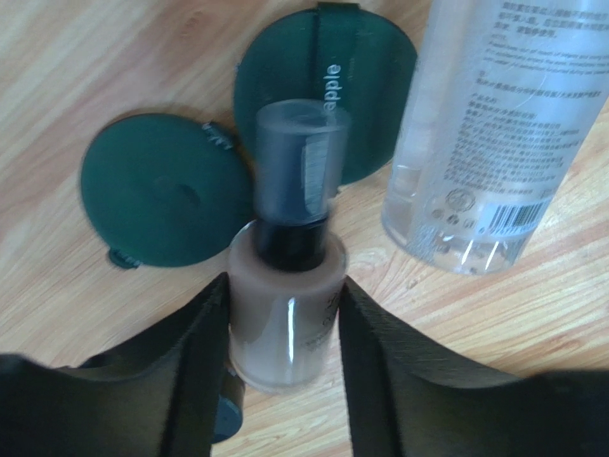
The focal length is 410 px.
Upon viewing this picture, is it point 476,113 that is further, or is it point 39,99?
point 39,99

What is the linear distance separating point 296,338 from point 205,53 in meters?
0.084

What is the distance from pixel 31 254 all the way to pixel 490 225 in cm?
14.8

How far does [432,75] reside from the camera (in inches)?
3.57

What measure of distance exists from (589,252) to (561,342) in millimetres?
58

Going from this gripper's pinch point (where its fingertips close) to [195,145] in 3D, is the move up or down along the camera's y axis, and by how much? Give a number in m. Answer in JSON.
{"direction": "up", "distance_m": 0.044}

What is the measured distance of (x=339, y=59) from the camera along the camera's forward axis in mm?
102

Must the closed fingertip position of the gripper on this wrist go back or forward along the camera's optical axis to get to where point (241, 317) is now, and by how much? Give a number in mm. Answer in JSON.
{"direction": "back", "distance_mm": 24}

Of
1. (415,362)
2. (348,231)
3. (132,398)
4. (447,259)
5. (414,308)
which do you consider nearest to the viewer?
(132,398)

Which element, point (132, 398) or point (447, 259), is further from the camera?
point (447, 259)

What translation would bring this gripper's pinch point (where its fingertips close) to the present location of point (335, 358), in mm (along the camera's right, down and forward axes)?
(22, 41, 45)

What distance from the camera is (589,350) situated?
20.5 cm

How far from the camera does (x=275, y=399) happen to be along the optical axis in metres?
0.210

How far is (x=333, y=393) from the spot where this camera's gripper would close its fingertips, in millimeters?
92

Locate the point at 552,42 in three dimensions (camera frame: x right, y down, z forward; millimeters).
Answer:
(44, -33, 75)

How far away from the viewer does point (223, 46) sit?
107 millimetres

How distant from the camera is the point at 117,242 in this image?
0.432 feet

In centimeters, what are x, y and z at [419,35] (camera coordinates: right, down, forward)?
(3.0, -5.1, 10.9)

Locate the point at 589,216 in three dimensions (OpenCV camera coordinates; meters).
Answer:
(0.103, -0.004, 0.152)

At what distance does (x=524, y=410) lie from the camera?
0.133 feet

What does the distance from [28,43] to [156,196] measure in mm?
51

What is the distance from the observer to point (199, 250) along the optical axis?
0.453 ft

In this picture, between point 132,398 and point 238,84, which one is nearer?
point 132,398

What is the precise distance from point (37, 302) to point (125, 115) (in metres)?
0.092

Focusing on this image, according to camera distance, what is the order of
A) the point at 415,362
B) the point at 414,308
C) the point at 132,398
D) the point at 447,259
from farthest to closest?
1. the point at 414,308
2. the point at 447,259
3. the point at 415,362
4. the point at 132,398

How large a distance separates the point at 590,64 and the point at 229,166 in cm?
8.8

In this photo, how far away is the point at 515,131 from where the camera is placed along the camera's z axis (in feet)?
0.280
